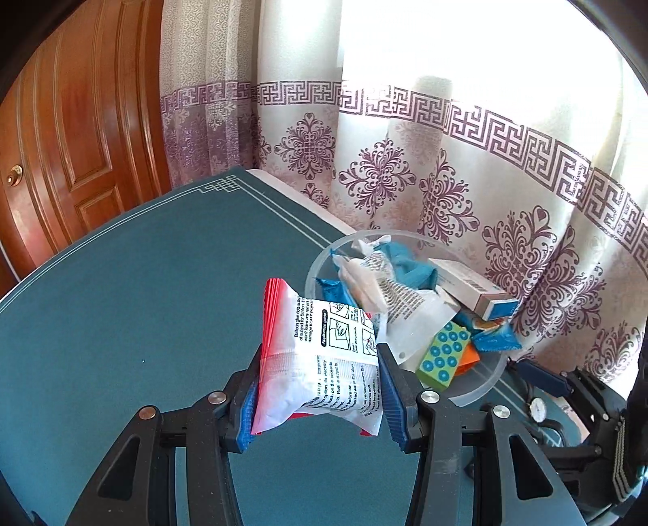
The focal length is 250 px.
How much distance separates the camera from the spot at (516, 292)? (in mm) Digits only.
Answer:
216
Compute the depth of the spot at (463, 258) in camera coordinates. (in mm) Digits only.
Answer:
292
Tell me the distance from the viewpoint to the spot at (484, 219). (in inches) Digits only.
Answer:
10.0
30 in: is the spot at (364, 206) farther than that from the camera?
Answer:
No
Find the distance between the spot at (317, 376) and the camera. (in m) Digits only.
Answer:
0.083
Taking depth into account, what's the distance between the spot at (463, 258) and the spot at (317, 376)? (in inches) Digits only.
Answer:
11.2
